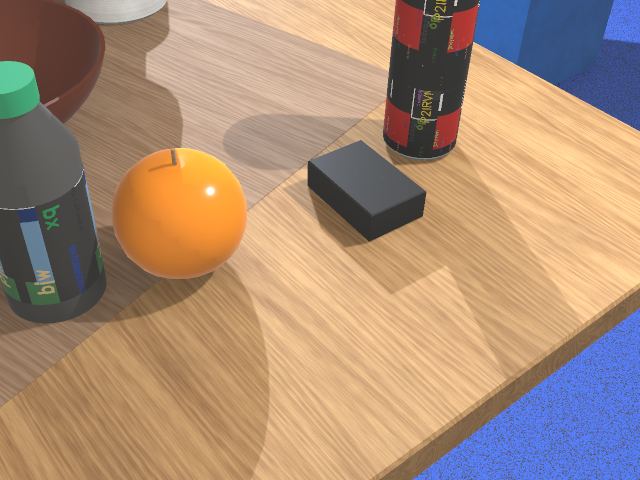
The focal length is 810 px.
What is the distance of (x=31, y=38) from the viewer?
2.059ft

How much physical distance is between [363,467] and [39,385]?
0.172 meters

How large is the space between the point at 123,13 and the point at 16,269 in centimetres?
34.9

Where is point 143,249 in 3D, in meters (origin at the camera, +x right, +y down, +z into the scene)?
(-0.095, 0.005, 0.437)

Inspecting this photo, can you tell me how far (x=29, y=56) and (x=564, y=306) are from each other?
1.442 ft

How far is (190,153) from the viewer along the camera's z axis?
0.453 meters

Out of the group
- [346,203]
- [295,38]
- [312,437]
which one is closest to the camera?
[312,437]

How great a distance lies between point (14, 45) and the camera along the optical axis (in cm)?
63.0

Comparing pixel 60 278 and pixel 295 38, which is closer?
pixel 60 278

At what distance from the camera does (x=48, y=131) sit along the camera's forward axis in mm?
389

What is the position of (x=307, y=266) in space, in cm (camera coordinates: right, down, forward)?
(-0.8, 1.6, 48.8)

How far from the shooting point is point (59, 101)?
517mm

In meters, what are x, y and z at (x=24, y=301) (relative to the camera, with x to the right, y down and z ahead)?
(-0.160, 0.033, 0.437)

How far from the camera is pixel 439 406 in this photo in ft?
1.357

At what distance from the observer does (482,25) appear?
183.3 cm

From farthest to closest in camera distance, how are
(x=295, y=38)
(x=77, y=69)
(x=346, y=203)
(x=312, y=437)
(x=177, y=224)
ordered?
(x=295, y=38)
(x=77, y=69)
(x=346, y=203)
(x=177, y=224)
(x=312, y=437)

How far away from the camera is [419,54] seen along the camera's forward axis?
51.3 centimetres

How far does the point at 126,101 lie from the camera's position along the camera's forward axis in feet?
2.022

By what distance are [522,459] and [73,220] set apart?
936 mm

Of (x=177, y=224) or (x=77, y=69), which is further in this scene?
(x=77, y=69)

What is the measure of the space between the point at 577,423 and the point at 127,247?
0.971 metres

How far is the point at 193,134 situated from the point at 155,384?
22.6 cm

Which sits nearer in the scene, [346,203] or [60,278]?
[60,278]
